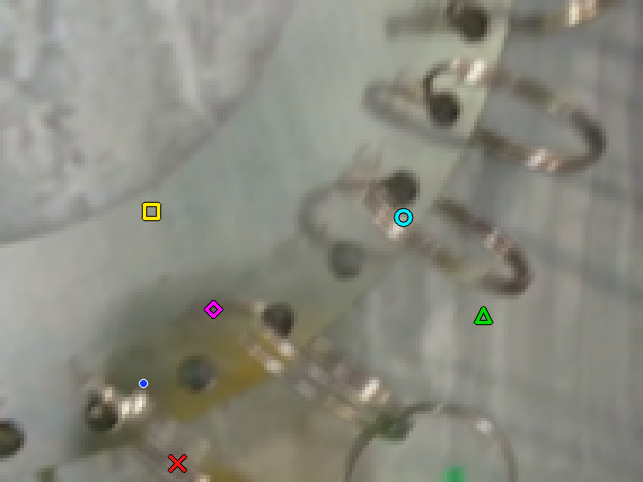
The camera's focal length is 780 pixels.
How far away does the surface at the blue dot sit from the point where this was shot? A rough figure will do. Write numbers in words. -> ten centimetres
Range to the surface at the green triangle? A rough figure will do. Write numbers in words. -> ten centimetres
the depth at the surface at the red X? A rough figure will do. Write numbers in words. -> ten centimetres
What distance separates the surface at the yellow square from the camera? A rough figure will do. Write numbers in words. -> ten centimetres
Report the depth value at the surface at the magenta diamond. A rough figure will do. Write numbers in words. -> ten centimetres
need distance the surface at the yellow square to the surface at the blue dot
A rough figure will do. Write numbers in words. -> two centimetres
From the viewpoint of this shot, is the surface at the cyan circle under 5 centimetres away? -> nope
